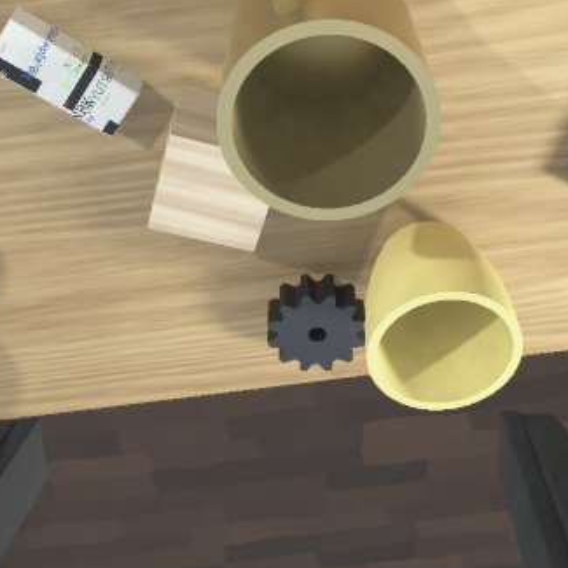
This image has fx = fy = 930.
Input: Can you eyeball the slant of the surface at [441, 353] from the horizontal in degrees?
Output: About 83°.
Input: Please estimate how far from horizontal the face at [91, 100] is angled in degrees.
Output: About 0°.
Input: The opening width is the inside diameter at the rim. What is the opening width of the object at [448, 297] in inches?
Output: About 2 in.
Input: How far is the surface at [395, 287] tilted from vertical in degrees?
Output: About 2°.
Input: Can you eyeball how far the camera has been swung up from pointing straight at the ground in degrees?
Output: About 37°.
